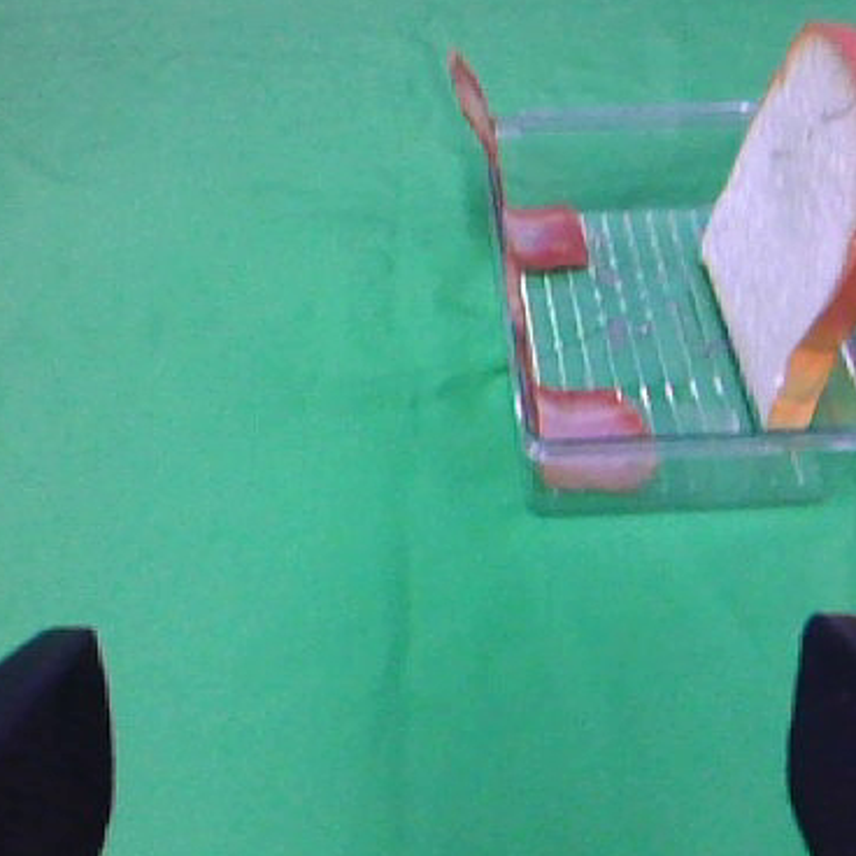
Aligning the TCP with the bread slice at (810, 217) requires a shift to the right.
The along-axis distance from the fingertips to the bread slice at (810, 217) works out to 0.32m.
